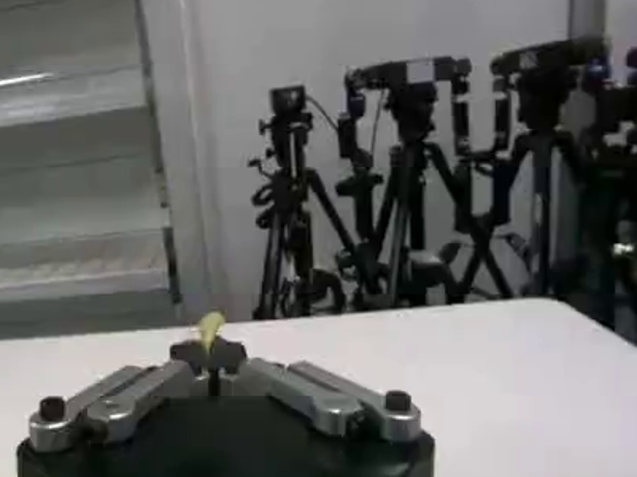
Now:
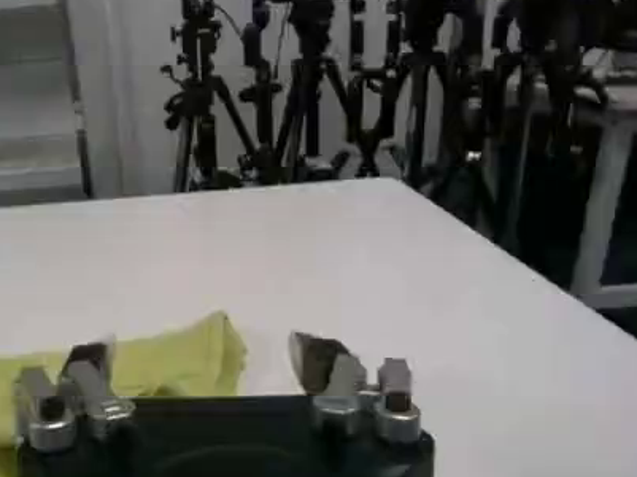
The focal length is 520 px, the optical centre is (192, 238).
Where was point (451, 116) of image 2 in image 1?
[588, 206]
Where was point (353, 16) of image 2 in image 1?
[455, 97]
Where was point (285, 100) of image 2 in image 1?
[384, 190]
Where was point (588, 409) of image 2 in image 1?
out of view
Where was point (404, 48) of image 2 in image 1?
[519, 128]
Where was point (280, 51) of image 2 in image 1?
[376, 138]
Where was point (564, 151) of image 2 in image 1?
out of view
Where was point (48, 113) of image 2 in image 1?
[134, 209]
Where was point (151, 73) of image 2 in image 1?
[237, 165]
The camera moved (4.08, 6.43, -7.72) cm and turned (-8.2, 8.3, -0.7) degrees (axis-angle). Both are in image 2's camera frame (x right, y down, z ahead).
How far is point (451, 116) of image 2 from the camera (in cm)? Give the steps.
In image 1: (588, 206)
Lens distortion: too large to triangulate
Depth: about 121.3 cm
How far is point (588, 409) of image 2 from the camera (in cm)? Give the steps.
In image 1: out of view, so can't triangulate
Depth: about 29.1 cm
